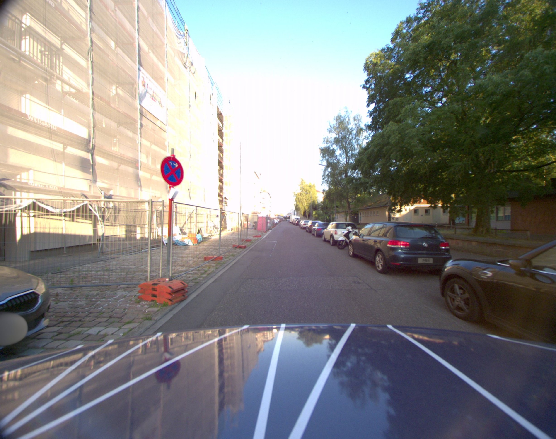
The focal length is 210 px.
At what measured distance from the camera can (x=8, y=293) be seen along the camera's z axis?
2.59 metres

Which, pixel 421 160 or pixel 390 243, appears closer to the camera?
pixel 390 243

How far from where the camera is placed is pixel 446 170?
429 inches

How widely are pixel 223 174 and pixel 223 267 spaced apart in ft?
65.2

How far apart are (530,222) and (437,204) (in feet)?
42.9

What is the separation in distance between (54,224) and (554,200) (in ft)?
101

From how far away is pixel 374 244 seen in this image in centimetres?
601

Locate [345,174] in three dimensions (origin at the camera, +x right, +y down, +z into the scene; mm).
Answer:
(9459, -6204, 28529)

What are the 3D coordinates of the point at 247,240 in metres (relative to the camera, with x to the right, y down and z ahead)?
(-2.20, 1.55, 15.15)

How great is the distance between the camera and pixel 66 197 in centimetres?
706

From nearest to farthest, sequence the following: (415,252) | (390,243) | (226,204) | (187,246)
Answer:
(415,252) → (390,243) → (187,246) → (226,204)

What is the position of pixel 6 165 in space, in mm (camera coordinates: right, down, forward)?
(-8616, -1700, 6853)

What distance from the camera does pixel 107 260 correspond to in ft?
26.9

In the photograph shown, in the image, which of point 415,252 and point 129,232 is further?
point 129,232

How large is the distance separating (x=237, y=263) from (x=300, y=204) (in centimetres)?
6598

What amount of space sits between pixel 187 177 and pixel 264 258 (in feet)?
34.7

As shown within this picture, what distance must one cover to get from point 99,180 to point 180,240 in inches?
186

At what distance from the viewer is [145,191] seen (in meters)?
13.4

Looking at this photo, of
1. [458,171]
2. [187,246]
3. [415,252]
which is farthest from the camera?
[187,246]

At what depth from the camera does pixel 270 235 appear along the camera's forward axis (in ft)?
69.7

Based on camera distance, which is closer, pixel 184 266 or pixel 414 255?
pixel 414 255

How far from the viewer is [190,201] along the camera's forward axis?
1617cm

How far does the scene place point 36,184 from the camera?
7.62m
